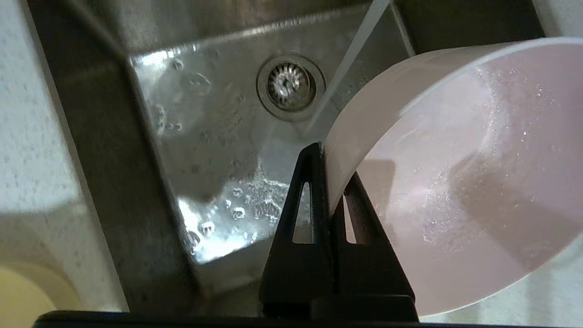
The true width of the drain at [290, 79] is 10.8 centimetres.
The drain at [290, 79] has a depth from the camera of 50.1 centimetres.
